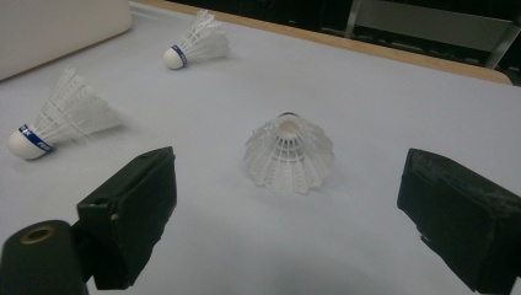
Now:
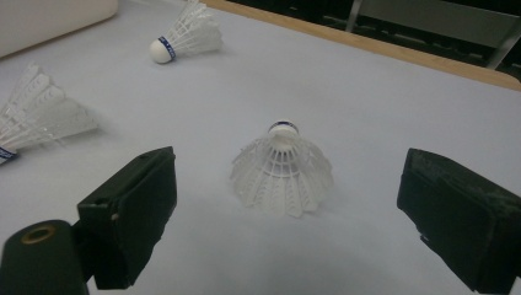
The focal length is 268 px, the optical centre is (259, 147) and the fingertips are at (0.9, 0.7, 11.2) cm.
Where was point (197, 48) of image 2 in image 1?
[206, 55]
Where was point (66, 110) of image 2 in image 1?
[96, 107]
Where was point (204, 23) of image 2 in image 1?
[213, 32]
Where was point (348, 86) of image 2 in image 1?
[346, 84]
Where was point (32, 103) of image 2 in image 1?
[69, 101]
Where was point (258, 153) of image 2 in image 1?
[267, 140]
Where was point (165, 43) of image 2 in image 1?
[177, 51]
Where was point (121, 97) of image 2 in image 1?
[140, 99]
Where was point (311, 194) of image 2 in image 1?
[316, 173]
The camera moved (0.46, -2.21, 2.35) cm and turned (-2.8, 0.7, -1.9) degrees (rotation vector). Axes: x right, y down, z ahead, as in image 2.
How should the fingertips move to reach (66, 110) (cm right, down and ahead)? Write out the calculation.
Same point in image 1: (96, 107)
Lens distortion: small
With the camera's turn undone = (96, 107) rotated by (2.8, -0.7, 1.9) degrees = (92, 88)
Shift in x = 92 - 66 = 26 px
Pixels from centre = 92 - 259 = -167 px
Depth = (focal length * move right - pixels from centre * move ahead) / shift = (268 * 0.46 - (-167) * 2.35) / 26 = (123.28 - (-392.45)) / 26 = 515.73 / 26 = 19.8 cm
Right of the camera ~ -14.4 cm
Down from the camera ~ -2.8 cm
Offset = (right, down, depth) - fingertips = (-14.4, -2.8, 19.8) - (0.9, 0.7, 11.2) = (-15.3, -3.5, 8.6) cm
Is that point where the fingertips would close? no
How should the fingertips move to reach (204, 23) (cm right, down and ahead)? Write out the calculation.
Same point in image 1: (213, 32)
Lens distortion: small
With the camera's turn undone = (213, 32) rotated by (2.8, -0.7, 1.9) degrees = (213, 14)
Shift in x = 213 - 204 = 9 px, too small to triangulate
Depth by eye ~ 30.3 cm
Right of the camera = (x - centre x) * depth / focal length = (204 - 259) * 30.3 / 268 = -6.2 cm
Down from the camera = (y - centre y) * depth / focal length = (23 - 147) * 30.3 / 268 = -14.0 cm
Offset = (right, down, depth) - fingertips = (-6.2, -14.0, 30.3) - (0.9, 0.7, 11.2) = (-7.1, -14.7, 19.1) cm
Is that point where the fingertips would close? no
